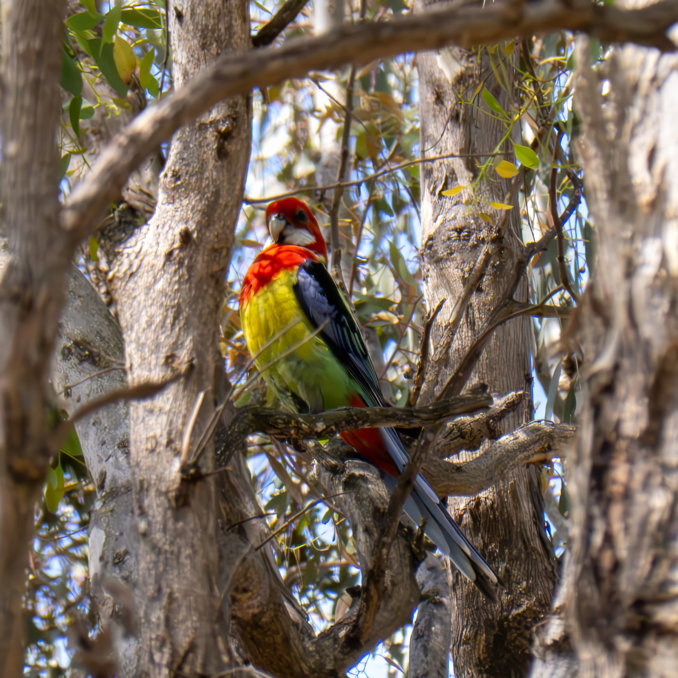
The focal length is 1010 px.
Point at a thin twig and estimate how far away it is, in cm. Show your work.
Location: (371, 177)
Opposite edges: (243, 201), (511, 150)
Size in pixels = √((511 − 243)² + (201 − 150)²) = 273 px
Physical size ≈ 19.8 cm
Depth = focal length × physical size / size in pixels = 1010 × 19.8 / 273 = 73.3 cm
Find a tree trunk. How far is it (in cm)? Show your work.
Location: (498, 366)
Opposite edges: (450, 48), (512, 674)
Size in pixels = √((512 − 450)² + (674 − 48)²) = 629 px
Physical size ≈ 43.0 cm
Depth = focal length × physical size / size in pixels = 1010 × 43.0 / 629 = 69.0 cm
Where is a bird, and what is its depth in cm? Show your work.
Location: (332, 365)
Opposite edges: (267, 208), (489, 599)
Size in pixels = √((489 − 267)² + (599 − 208)²) = 450 px
Physical size ≈ 31.4 cm
Depth = focal length × physical size / size in pixels = 1010 × 31.4 / 450 = 70.5 cm
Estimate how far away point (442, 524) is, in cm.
60.0
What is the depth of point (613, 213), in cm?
39.3
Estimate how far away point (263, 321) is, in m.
0.694
